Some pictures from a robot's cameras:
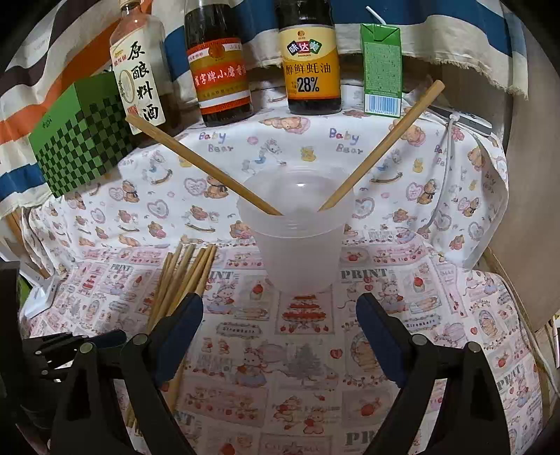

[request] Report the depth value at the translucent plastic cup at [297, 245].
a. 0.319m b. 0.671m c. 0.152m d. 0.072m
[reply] c
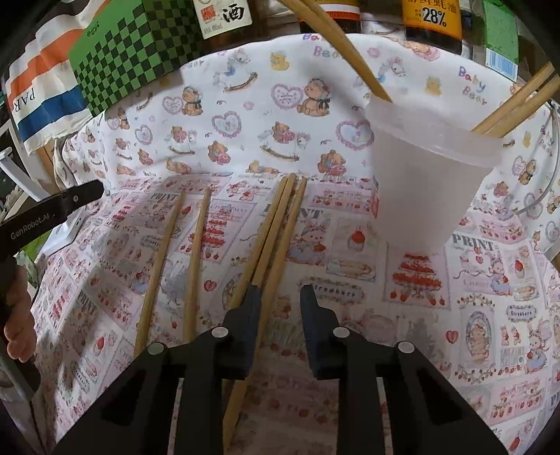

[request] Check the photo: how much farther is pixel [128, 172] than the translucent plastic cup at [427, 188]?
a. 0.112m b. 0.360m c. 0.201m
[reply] c
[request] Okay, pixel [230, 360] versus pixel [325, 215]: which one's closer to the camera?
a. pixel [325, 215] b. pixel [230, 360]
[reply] b
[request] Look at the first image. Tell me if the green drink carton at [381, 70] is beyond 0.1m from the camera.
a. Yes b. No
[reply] a
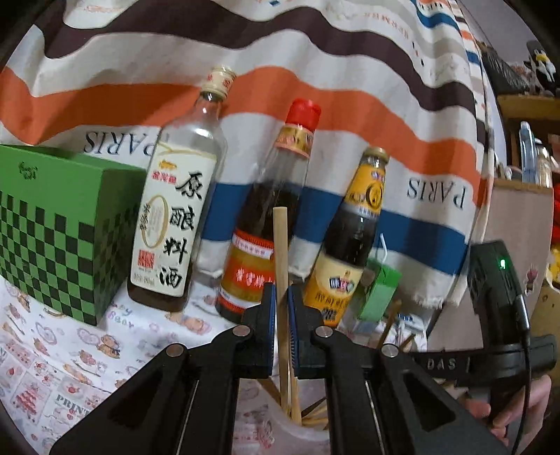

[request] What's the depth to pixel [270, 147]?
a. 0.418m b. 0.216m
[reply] b
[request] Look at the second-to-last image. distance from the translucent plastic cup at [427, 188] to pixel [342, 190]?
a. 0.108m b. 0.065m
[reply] a
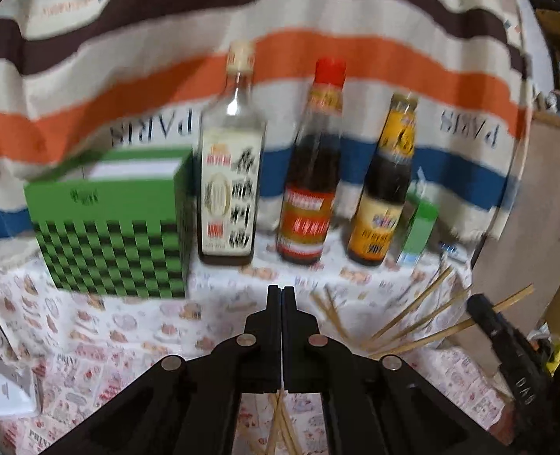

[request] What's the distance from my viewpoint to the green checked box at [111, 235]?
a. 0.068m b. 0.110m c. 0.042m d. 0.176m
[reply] d
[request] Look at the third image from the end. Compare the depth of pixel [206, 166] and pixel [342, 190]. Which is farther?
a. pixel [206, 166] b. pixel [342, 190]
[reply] a
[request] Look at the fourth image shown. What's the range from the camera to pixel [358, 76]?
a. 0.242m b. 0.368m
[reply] a
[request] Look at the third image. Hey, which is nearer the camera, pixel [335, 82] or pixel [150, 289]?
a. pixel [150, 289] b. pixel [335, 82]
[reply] a
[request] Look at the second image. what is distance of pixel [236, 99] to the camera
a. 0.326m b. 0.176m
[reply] b
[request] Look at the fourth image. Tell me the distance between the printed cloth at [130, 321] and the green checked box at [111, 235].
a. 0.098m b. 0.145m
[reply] b
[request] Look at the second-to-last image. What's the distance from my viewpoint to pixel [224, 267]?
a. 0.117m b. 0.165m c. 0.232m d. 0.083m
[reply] c
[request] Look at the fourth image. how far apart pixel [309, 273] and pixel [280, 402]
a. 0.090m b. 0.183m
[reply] b
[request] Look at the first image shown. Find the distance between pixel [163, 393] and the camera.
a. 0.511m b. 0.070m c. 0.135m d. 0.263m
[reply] c
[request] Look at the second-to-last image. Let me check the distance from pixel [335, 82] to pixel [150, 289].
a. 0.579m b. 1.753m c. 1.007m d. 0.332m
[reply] d
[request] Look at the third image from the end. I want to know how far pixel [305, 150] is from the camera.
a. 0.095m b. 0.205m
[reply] b
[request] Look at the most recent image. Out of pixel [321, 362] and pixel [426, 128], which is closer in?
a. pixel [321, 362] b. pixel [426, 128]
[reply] a
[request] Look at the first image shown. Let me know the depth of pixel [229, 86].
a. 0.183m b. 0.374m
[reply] a
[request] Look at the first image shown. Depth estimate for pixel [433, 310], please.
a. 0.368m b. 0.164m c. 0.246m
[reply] b
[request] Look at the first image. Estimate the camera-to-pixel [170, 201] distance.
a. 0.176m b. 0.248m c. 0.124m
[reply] b
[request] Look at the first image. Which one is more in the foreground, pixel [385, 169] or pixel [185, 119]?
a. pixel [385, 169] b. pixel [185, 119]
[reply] a
